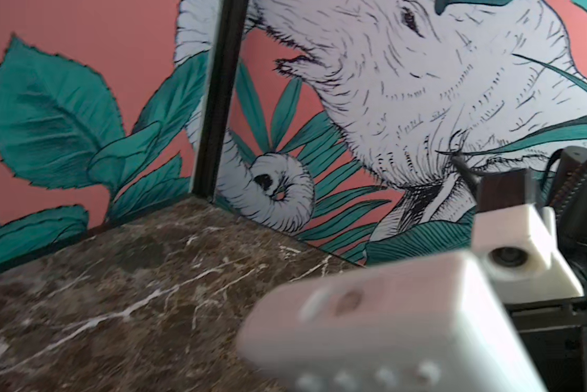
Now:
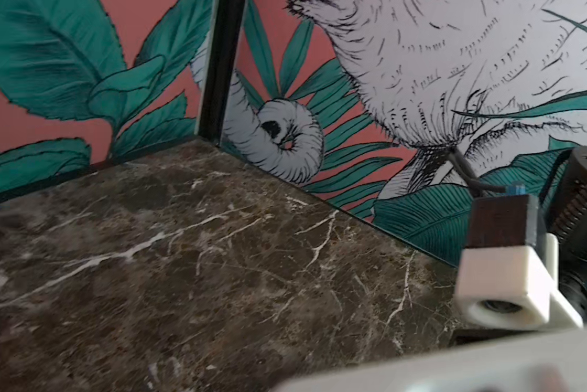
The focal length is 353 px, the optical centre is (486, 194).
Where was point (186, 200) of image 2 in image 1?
[181, 256]
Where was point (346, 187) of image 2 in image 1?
[338, 232]
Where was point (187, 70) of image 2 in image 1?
[182, 133]
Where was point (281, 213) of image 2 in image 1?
[275, 262]
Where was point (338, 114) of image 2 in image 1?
[328, 162]
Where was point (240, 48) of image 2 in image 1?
[232, 108]
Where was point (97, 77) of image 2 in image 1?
[98, 146]
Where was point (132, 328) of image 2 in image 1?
[129, 386]
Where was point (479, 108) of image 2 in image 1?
[462, 147]
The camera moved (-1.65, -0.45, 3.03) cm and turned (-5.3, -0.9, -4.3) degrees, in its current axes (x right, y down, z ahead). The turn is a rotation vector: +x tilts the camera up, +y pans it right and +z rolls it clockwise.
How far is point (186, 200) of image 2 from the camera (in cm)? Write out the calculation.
In image 1: (181, 256)
Lens distortion: small
Corrected for the turn = (181, 256) rotated by (5.3, 0.9, 4.3) degrees = (191, 200)
Shift in x = 191 − 186 = 5 px, too small to triangulate
Depth by eye ≈ 56.3 cm
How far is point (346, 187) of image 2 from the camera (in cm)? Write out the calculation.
In image 1: (338, 232)
Lens distortion: small
Corrected for the turn = (338, 232) rotated by (5.3, 0.9, 4.3) degrees = (344, 188)
Shift in x = 344 − 346 = -2 px, too small to triangulate
Depth by eye ≈ 78.7 cm
